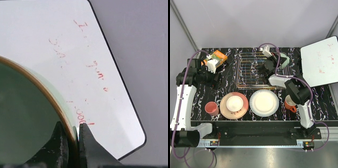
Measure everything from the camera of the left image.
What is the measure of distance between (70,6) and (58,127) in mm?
468

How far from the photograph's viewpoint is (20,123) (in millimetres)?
158

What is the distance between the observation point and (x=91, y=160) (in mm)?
77

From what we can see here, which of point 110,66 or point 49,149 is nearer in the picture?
point 49,149

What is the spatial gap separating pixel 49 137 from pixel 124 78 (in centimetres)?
42.8

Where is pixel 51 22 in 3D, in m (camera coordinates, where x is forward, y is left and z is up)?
(0.489, 0.075, 0.143)

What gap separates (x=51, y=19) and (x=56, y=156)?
1.477 ft

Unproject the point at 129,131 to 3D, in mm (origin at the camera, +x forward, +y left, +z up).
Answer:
(497, -109, -114)

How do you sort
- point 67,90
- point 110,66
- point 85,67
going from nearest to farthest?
point 67,90 → point 85,67 → point 110,66

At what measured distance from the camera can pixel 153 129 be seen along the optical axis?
538 millimetres

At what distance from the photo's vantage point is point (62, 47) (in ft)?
1.577

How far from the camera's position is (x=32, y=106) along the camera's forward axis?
149 mm

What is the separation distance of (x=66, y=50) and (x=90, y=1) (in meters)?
0.179

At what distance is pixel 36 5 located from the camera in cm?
48.3

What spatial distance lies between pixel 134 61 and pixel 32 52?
0.259 m

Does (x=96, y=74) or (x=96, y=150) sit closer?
(x=96, y=150)

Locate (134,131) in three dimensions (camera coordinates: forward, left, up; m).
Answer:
(0.504, -0.123, -0.116)

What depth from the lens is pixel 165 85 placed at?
0.520m

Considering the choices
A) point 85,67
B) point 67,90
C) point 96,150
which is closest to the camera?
point 96,150

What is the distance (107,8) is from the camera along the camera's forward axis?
0.557 meters

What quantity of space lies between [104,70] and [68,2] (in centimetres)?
19.2

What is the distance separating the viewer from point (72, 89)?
458 millimetres

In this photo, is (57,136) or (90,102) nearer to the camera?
(57,136)
